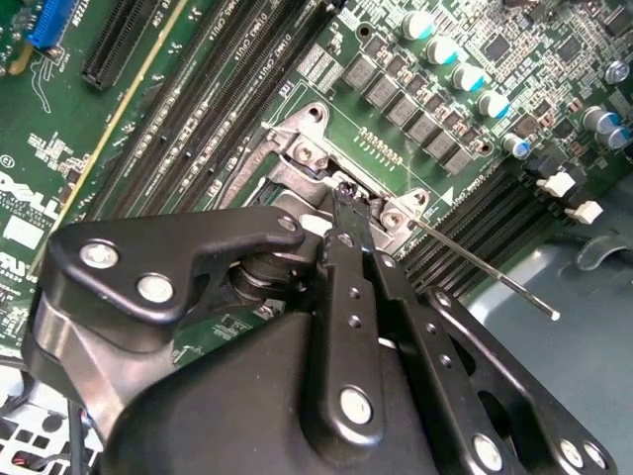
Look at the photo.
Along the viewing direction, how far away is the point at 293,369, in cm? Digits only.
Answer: 7.3
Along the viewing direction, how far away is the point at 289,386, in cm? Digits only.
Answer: 6.9
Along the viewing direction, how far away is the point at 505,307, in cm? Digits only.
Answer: 18.4
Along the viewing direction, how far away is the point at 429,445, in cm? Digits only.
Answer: 7.1
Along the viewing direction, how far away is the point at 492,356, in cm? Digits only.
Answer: 10.2
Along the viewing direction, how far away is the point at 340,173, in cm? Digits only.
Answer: 15.1
